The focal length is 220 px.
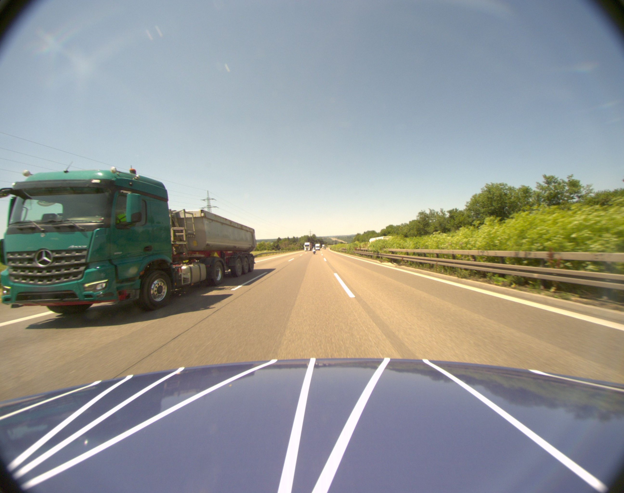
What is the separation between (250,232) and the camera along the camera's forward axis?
48.8ft

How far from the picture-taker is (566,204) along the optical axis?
2843 centimetres

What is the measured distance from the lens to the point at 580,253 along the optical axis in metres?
5.31

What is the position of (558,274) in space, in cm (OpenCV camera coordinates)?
(614, 63, 548)

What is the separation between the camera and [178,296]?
26.6 feet

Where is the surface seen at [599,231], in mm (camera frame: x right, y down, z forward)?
(6594, -391, 5052)

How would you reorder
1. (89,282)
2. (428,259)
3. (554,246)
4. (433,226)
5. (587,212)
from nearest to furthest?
(89,282)
(554,246)
(587,212)
(428,259)
(433,226)

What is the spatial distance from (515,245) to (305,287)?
296 inches

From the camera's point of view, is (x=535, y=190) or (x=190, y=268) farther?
(x=535, y=190)

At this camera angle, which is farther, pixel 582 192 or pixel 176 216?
pixel 582 192

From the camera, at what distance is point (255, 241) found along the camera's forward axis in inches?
625

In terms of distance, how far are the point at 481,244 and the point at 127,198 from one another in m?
11.2

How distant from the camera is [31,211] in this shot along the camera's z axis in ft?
16.5

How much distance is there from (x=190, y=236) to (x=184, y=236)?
1049 mm

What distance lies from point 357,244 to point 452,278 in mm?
26683

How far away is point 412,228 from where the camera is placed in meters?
80.0

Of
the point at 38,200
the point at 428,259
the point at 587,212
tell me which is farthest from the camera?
the point at 428,259

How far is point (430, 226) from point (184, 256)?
7077 centimetres

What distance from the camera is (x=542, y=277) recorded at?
580 centimetres

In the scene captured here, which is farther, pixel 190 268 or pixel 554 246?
pixel 190 268

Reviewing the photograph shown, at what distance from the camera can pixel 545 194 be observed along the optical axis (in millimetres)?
30265

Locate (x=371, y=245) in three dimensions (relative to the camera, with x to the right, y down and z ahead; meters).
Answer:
(6.39, -0.37, 24.17)

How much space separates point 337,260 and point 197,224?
18.3 m
